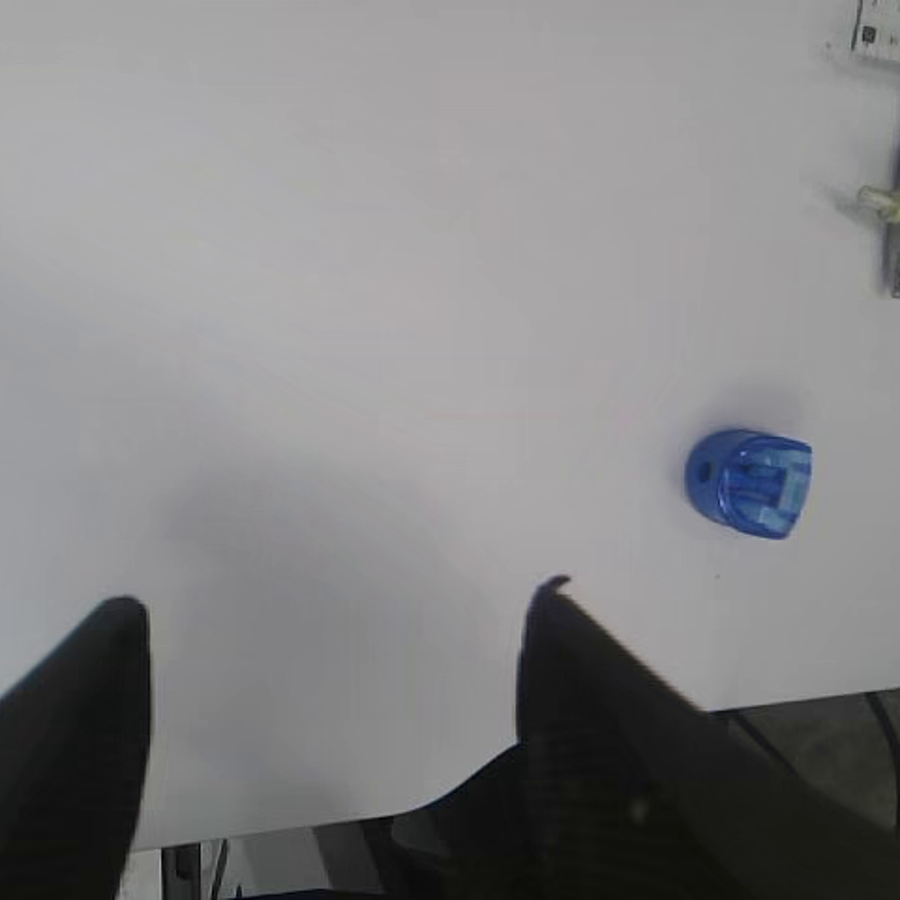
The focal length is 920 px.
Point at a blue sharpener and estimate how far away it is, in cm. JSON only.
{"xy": [749, 480], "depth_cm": 31.7}
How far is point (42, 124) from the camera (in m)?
0.276
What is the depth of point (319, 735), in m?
0.319
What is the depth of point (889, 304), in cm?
33.8
